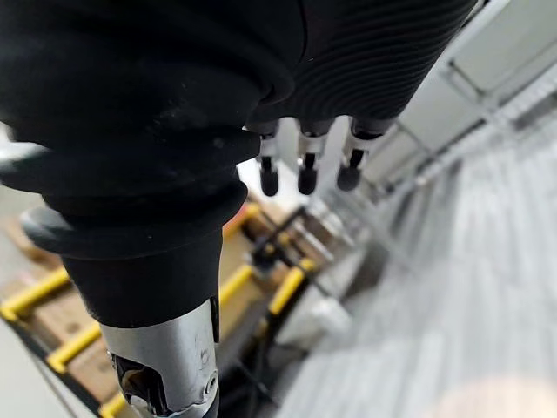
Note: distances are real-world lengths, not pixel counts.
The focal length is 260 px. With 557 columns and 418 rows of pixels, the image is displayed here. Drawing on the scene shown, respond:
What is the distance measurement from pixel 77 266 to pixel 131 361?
4.4cm

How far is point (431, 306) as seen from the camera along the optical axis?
98.7 cm

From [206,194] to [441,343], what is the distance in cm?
101.4

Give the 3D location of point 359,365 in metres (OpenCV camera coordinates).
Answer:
(0.347, 0.584, 1.050)

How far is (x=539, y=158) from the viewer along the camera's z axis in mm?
1157

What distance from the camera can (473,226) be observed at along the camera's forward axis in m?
1.168

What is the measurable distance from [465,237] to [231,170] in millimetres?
1384

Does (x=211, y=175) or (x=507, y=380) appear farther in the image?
(x=507, y=380)

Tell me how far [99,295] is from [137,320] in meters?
0.015

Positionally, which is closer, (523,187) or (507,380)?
(507,380)

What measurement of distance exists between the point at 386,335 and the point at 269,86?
1.202 metres

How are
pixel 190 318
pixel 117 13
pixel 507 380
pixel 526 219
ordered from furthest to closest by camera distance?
pixel 526 219 → pixel 507 380 → pixel 190 318 → pixel 117 13

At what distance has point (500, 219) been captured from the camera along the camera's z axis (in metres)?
1.056

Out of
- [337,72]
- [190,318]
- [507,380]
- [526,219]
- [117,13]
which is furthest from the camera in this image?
[526,219]

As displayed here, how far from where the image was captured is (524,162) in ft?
4.055

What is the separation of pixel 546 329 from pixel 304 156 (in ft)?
2.752

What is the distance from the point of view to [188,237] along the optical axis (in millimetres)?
71

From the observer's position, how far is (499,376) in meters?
0.610

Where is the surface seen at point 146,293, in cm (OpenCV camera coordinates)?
(-4.0, 2.4, 8.3)

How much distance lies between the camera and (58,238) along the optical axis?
0.064m

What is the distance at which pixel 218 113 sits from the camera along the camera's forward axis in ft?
0.201

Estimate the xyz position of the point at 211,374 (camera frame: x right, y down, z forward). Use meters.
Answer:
(-0.029, 0.075, 0.127)
